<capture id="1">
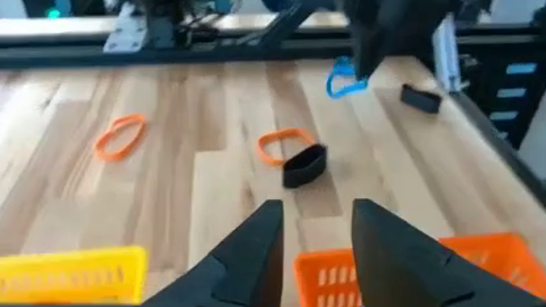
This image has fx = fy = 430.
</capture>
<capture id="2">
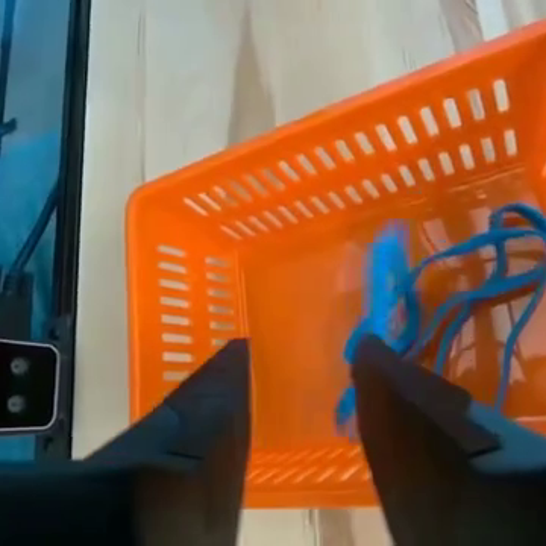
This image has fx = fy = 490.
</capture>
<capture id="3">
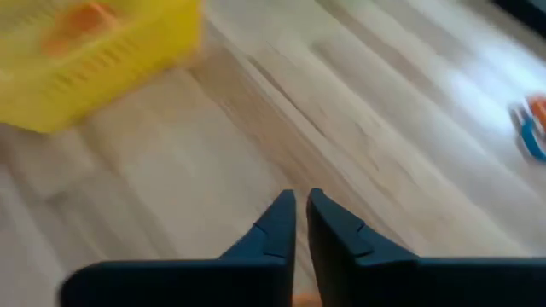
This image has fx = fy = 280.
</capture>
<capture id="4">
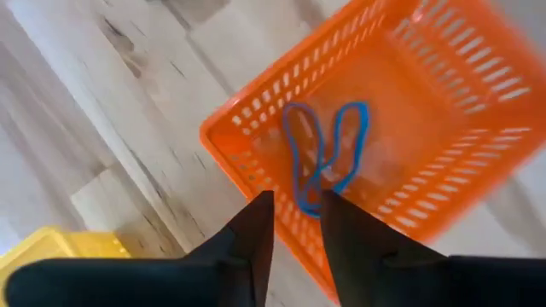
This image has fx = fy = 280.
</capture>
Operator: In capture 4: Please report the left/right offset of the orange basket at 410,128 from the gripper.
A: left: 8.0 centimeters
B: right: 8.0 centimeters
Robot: B
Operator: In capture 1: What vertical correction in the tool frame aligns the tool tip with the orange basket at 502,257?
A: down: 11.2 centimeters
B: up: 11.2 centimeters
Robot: A
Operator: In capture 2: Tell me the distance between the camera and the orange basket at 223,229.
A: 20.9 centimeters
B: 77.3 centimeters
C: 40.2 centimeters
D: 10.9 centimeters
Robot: A
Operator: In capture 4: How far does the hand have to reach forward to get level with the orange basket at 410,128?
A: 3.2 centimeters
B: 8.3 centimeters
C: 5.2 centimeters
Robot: B
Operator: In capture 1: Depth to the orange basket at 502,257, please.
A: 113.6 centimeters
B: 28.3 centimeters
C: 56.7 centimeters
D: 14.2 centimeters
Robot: B
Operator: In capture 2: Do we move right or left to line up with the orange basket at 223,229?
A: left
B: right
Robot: A
